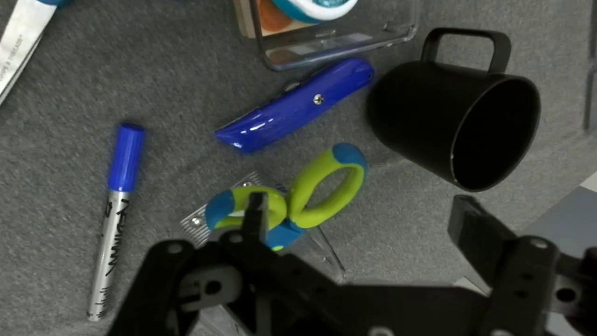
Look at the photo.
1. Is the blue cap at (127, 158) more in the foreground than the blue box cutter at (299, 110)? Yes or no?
Yes
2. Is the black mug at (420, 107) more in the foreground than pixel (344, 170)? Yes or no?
Yes
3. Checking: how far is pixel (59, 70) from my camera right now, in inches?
8.1
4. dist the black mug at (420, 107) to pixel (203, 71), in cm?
15.8
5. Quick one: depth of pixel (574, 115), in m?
0.457
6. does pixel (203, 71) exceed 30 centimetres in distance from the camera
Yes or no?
No
